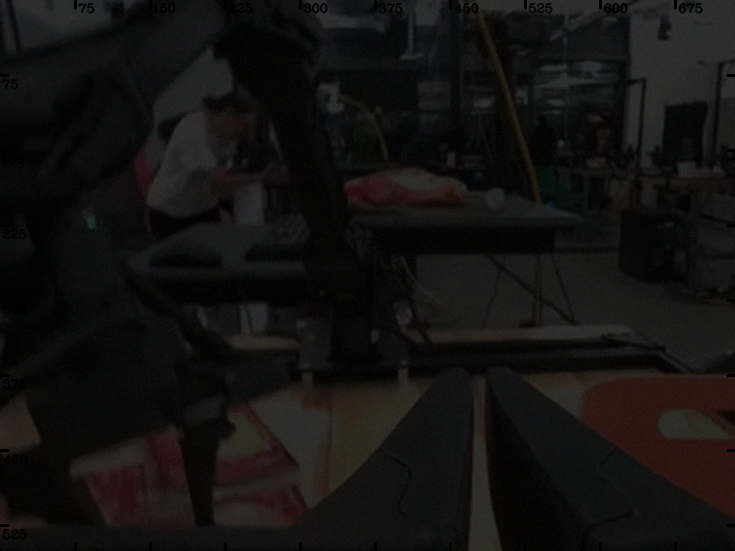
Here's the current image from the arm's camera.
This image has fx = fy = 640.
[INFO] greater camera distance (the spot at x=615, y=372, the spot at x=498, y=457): spot at x=615, y=372
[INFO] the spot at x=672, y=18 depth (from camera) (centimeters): 496
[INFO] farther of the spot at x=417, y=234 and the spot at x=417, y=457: spot at x=417, y=234
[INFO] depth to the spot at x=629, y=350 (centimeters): 76
